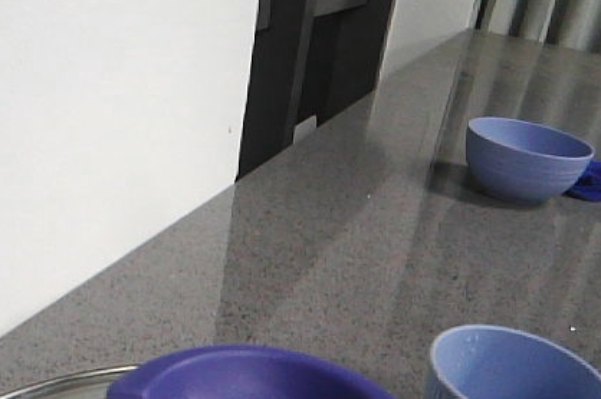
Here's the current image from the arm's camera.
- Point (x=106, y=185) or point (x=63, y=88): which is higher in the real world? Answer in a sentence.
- Of point (x=106, y=185) and point (x=63, y=88), point (x=63, y=88) is higher.
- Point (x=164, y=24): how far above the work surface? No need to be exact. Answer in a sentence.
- Relative to the work surface, the height of point (x=164, y=24) is 18 centimetres.
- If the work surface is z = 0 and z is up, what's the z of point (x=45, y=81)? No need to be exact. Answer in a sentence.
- Relative to the work surface, the height of point (x=45, y=81) is 16 centimetres.
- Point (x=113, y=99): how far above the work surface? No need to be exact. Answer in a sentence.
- Relative to the work surface, the height of point (x=113, y=99) is 13 centimetres.
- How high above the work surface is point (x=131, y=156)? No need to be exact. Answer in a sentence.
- Point (x=131, y=156) is 8 centimetres above the work surface.
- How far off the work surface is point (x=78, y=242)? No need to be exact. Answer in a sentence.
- Relative to the work surface, the height of point (x=78, y=242) is 3 centimetres.
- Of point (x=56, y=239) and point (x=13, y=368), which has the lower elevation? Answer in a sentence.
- Of point (x=56, y=239) and point (x=13, y=368), point (x=13, y=368) is lower.
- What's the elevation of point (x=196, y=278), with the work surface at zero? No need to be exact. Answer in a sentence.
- Measured up from the work surface, point (x=196, y=278) is at 0 centimetres.
